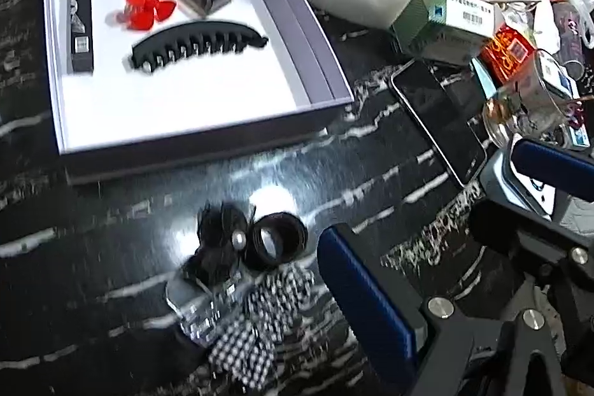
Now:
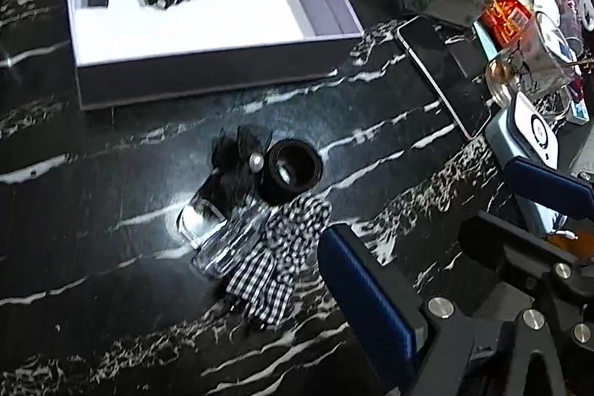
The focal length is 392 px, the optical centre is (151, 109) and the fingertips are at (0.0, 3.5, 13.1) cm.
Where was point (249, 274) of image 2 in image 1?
[232, 343]
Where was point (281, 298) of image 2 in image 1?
[263, 364]
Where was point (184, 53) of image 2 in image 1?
[167, 136]
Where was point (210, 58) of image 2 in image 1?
[194, 136]
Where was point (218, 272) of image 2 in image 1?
[201, 340]
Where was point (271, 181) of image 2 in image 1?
[255, 255]
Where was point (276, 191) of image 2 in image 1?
[260, 263]
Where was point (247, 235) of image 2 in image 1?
[230, 307]
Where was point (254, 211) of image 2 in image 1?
[237, 283]
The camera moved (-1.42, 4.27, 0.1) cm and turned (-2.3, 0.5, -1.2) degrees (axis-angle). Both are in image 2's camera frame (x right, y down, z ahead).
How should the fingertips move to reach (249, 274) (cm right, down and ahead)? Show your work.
Match in image 1: (232, 343)
Lens distortion: too large to triangulate
Depth: about 22.1 cm
Right of the camera: about 6.0 cm
Down from the camera: about 10.1 cm
From the fingertips = (right, down, depth) - fingertips = (6.0, 10.1, 22.1) - (0.0, 3.5, 13.1) = (6.0, 6.6, 9.0) cm
Between the fingers? no
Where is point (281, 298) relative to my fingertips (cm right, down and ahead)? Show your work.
Match in image 1: (263, 364)
Lens distortion: too large to triangulate
Depth: about 22.4 cm
Right of the camera: about 8.5 cm
Down from the camera: about 12.3 cm
From the fingertips = (right, down, depth) - fingertips = (8.5, 12.3, 22.4) - (0.0, 3.5, 13.1) = (8.5, 8.8, 9.3) cm
Between the fingers? no
